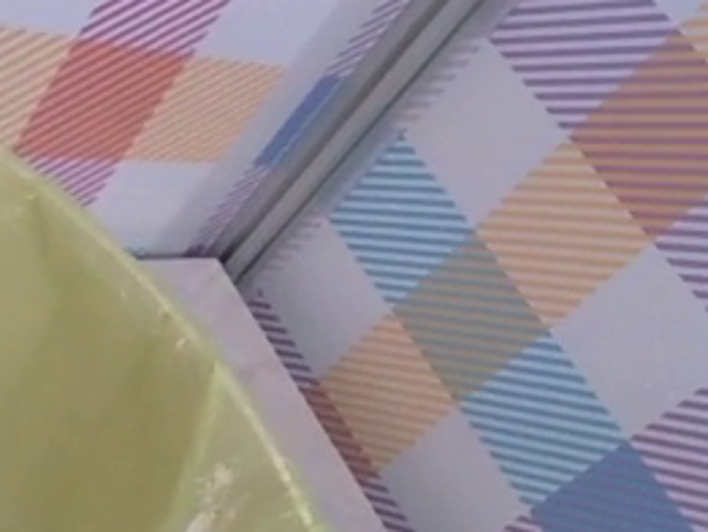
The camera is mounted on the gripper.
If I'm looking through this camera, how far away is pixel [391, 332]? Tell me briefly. Roughly 31 in from the viewpoint.
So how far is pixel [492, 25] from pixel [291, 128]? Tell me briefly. Approximately 6 in.
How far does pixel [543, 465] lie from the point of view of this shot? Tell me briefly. 28 in from the camera.
